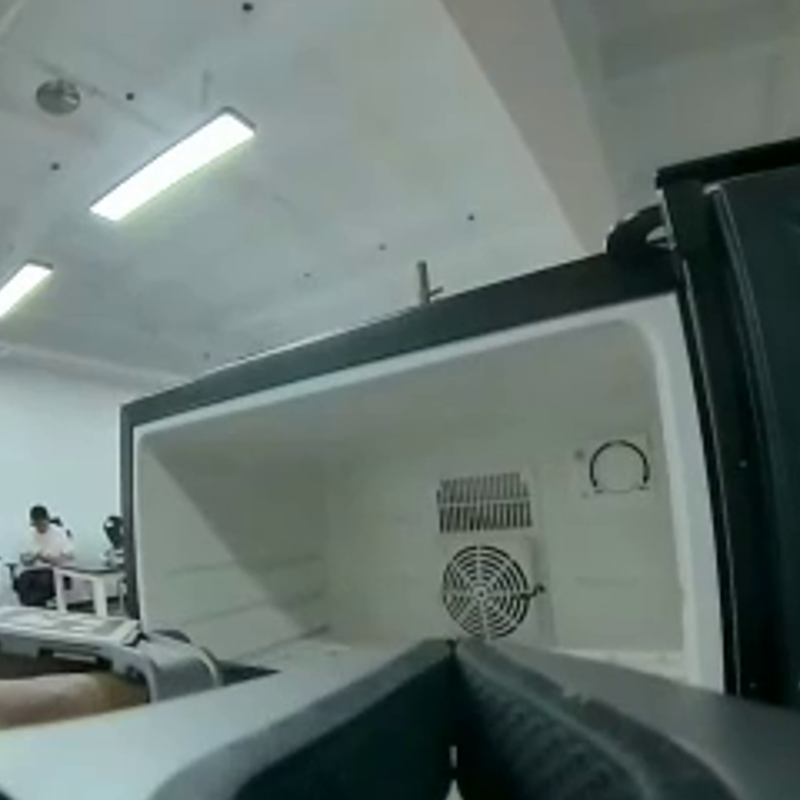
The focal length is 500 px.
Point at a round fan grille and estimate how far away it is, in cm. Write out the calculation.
Pixel: (481, 595)
Edges: (451, 558), (517, 624)
Size in pixels = √((517 - 451)² + (624 - 558)²) = 93 px
Real size ≈ 7.7 cm
Depth = focal length · real size / size in pixels = 500 · 7.7 / 93 = 41.4 cm
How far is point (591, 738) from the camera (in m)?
0.068
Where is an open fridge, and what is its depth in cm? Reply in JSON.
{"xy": [388, 525], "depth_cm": 46.5}
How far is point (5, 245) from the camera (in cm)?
352.6
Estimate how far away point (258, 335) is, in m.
6.014
